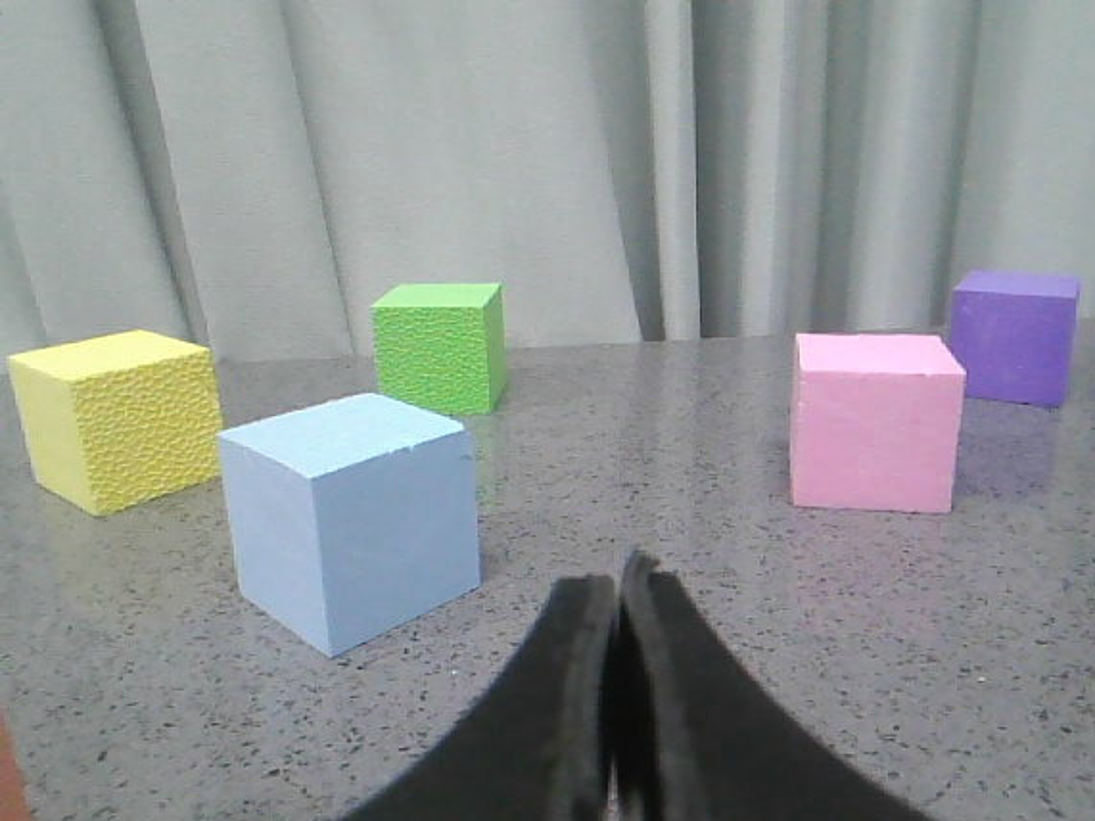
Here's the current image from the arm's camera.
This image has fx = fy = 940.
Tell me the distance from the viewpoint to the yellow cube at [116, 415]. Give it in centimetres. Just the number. 39.3
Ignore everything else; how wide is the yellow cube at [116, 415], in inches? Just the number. 3.3
